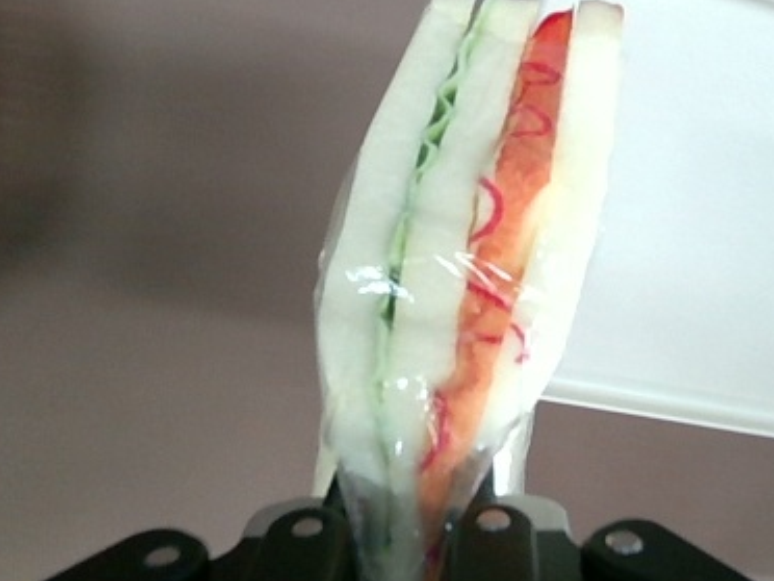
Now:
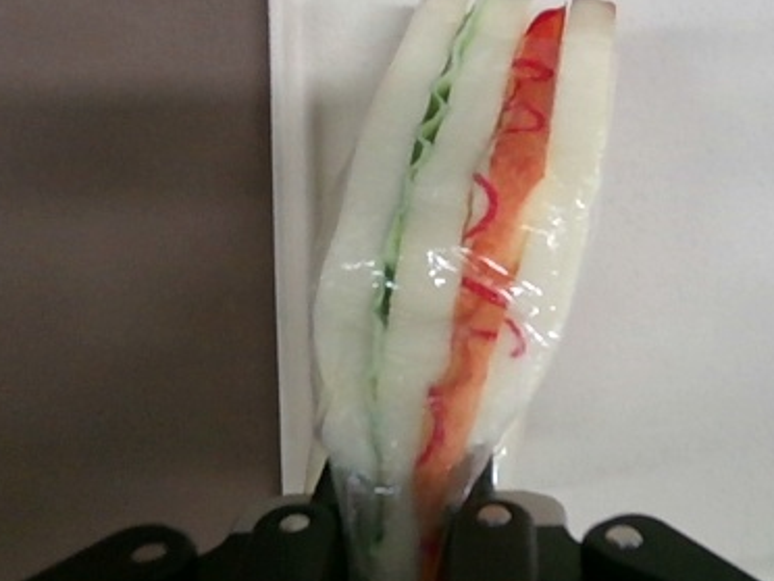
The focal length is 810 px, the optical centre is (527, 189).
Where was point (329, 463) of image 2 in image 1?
on the gripper
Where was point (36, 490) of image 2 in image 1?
hidden
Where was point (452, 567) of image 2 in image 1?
on the gripper
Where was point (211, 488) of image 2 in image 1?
hidden
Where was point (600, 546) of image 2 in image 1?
on the gripper
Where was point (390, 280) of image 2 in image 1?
moved
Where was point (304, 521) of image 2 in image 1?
on the gripper
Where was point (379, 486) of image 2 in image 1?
moved
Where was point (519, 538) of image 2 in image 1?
on the gripper
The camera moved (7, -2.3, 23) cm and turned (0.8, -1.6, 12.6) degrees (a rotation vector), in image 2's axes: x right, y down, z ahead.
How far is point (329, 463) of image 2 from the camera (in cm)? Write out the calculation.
Same point in image 1: it moves with the camera, so can't triangulate
Estimated depth: about 14.6 cm
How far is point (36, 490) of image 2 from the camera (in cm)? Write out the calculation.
Same point in image 1: hidden, so can't triangulate
Estimated depth: about 23.6 cm
